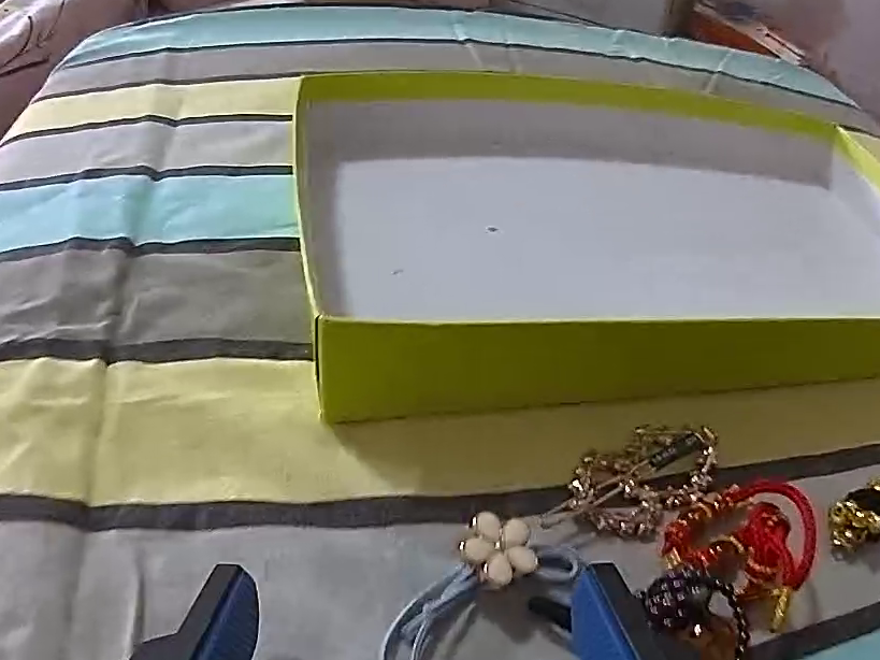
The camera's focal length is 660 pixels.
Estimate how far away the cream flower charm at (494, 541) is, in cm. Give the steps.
True size ≈ 1.6 cm
Edge pixels: (480, 513), (513, 578)
Size in the image = √((513 − 480)² + (578 − 513)²) = 73 px
Distance from the camera = focal length × true size ÷ size in the image = 660 × 1.6 ÷ 73 = 14.5 cm
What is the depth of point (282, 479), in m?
0.16
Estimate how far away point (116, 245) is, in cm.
20.4
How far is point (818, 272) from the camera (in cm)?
23.9
